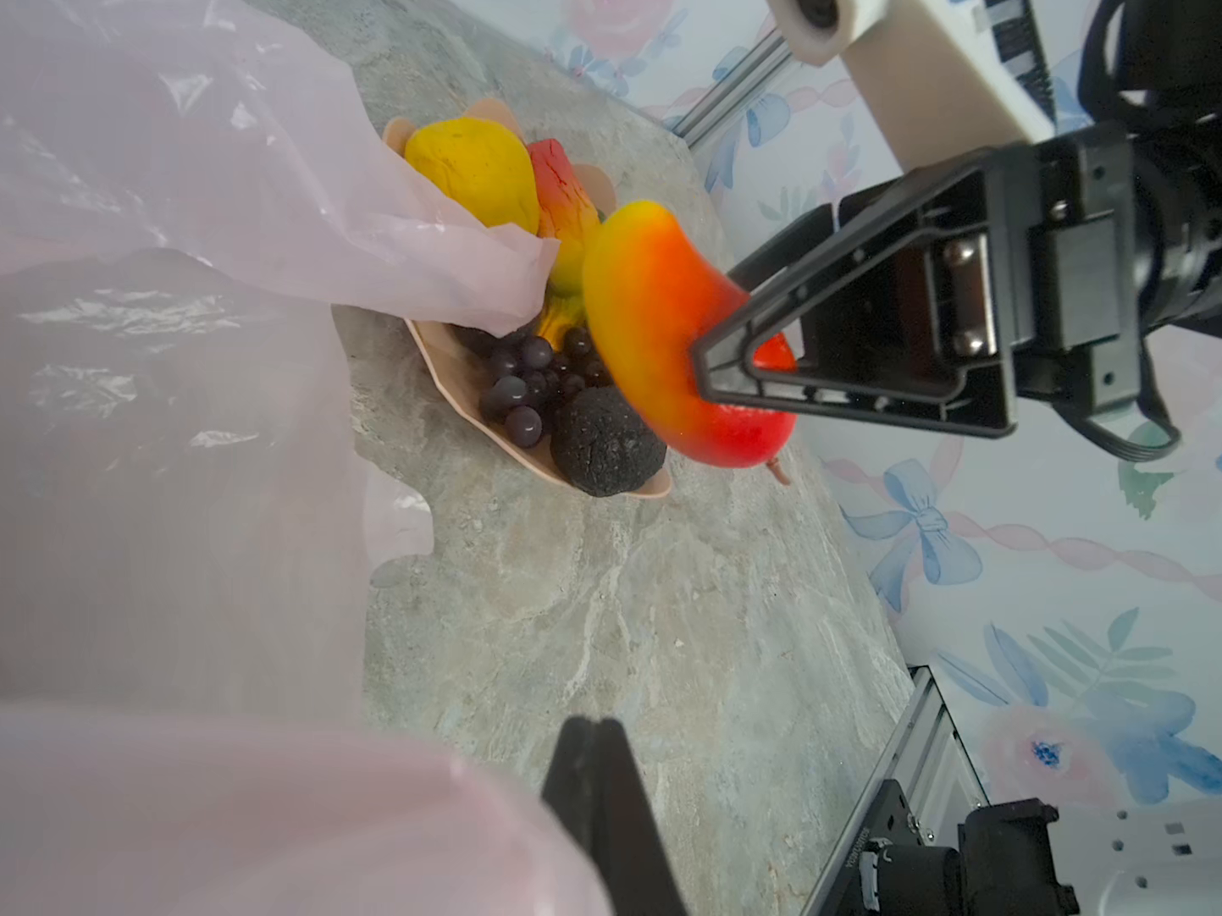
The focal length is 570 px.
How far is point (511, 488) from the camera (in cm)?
34.8
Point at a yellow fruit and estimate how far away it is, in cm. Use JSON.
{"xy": [473, 159], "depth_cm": 28.4}
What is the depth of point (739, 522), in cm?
52.4
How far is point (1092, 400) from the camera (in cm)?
14.3
